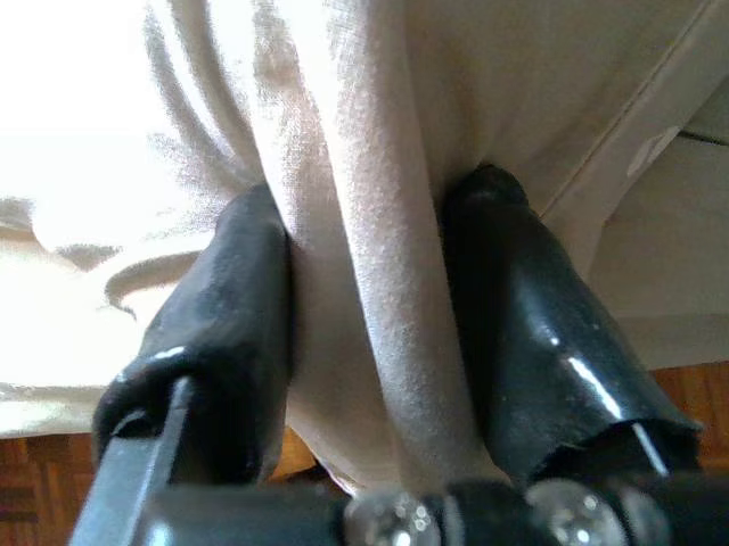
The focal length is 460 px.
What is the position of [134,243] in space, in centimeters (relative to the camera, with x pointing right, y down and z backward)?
(-5.2, -0.5, -10.3)

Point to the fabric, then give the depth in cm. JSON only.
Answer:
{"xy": [376, 296], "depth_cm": 6.1}

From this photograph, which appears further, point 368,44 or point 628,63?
point 628,63

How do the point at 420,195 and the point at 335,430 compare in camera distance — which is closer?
the point at 420,195

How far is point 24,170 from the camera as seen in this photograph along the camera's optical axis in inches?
4.44

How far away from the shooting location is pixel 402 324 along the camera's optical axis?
6.0cm

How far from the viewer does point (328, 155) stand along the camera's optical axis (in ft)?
0.215

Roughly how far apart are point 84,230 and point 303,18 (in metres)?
0.082

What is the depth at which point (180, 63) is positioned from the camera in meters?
0.076

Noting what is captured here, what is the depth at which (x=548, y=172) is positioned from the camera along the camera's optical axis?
0.305 ft

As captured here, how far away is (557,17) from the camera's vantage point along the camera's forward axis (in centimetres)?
7.1

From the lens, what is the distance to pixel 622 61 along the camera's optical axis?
81 millimetres

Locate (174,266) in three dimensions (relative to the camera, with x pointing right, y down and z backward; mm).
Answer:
(-42, 0, -102)

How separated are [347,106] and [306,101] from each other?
0.036 feet

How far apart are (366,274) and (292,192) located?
0.017m

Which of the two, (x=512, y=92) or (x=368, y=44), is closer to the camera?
(x=368, y=44)

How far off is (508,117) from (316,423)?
6.6 centimetres

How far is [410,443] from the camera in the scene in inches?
2.58
